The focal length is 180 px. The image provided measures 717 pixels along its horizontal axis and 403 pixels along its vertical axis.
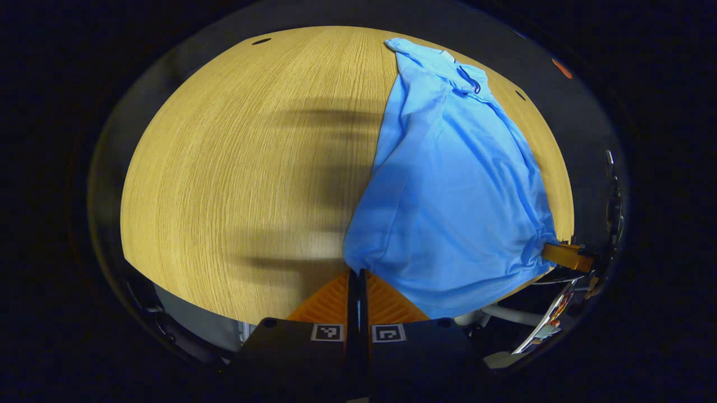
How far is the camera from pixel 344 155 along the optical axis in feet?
0.56

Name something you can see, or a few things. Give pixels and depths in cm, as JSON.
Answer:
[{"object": "wooden table", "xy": [235, 168], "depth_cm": 15.3}, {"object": "light blue polo shirt", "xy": [454, 184], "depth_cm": 17.4}]

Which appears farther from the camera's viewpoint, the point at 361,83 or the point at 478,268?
the point at 361,83

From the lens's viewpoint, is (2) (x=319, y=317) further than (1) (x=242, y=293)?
No

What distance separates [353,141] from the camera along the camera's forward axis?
174 millimetres

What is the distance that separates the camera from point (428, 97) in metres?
0.19

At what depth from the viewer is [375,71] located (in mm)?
203

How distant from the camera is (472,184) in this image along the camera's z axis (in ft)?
0.58

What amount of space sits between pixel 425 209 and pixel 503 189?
13.0cm

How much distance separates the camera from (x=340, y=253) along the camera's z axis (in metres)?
0.15

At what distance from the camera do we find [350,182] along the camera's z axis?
0.17m

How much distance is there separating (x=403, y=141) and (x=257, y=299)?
23.4 cm

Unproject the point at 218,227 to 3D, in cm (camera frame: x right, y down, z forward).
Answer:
(-14.2, 2.6, 14.1)

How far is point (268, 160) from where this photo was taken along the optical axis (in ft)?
0.52

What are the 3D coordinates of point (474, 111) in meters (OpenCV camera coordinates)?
(0.188, -0.172, 0.206)

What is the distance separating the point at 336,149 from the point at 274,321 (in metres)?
0.17

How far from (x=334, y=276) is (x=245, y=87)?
0.32 metres

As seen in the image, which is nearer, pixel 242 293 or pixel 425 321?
pixel 425 321
